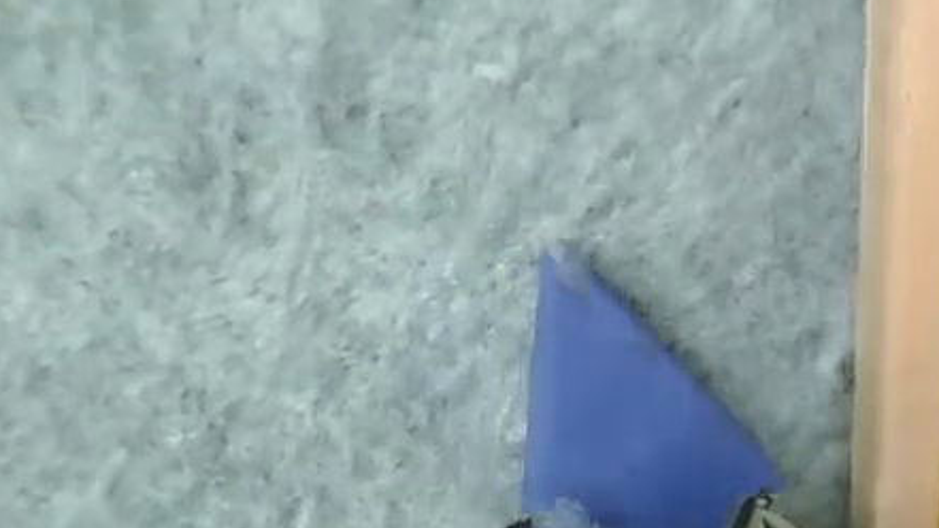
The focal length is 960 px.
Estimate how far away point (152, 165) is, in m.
0.105
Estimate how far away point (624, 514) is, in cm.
13.4
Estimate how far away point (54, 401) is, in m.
0.117
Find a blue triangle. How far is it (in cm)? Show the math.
Pixel: (635, 446)
Endpoints: (523, 502), (674, 358)
Apparent size = sqrt((674 - 523)^2 + (502 - 358)^2) = 209 px
True size ≈ 2.9 cm
Depth = focal length * true size / apparent size = 960 * 2.9 / 209 = 13.3 cm
